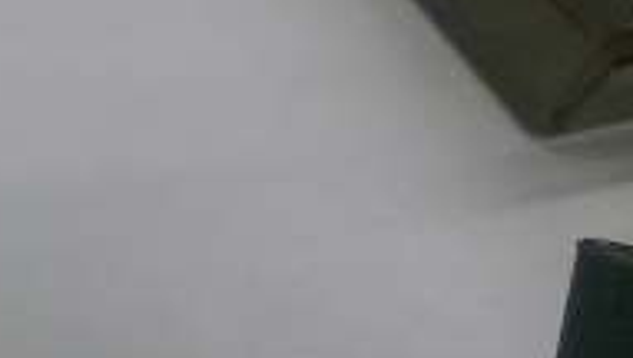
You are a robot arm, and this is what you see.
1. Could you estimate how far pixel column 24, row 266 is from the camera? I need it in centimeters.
16.3cm
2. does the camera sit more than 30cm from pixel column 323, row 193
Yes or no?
No
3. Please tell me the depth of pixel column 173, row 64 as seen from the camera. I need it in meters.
0.228m
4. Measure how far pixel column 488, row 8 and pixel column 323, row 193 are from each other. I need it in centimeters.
9.4cm
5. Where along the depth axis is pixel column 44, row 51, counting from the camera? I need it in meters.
0.215m
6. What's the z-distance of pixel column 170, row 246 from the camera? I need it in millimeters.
180mm
